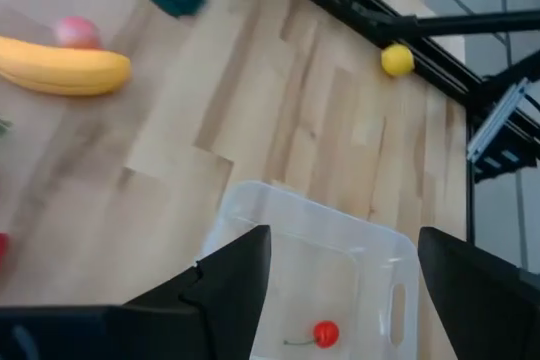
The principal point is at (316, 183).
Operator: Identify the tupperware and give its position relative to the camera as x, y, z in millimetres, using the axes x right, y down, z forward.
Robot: (-3, 92, 342)
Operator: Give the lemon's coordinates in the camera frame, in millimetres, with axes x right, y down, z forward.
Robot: (119, -183, 481)
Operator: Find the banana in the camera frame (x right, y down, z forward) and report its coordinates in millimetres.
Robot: (-195, -90, 246)
